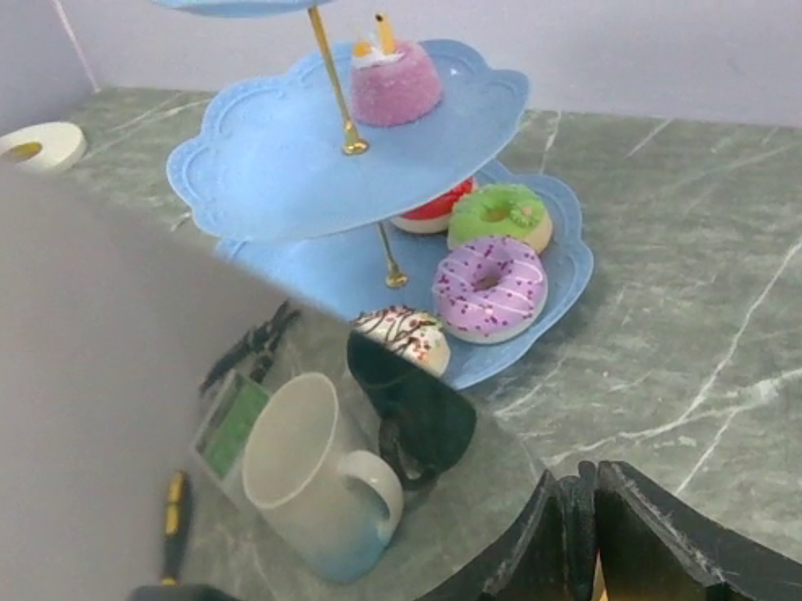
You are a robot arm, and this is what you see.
Prompt: Which is narrower when measured in real life, the purple doughnut at <493, 280> or the pink cake?
Response: the pink cake

Prompt: Hey, how would you shift the purple doughnut at <493, 280> so it ends up where the pink cake at <396, 85> is? Use the camera's left/right, up/down and forward/back. In mm, please.
Response: 54 millimetres left, 106 millimetres up, 22 millimetres back

Prompt: As seen in the frame, should the pink cake be carried up or down to reach the green doughnut at <501, 210>?
Response: down

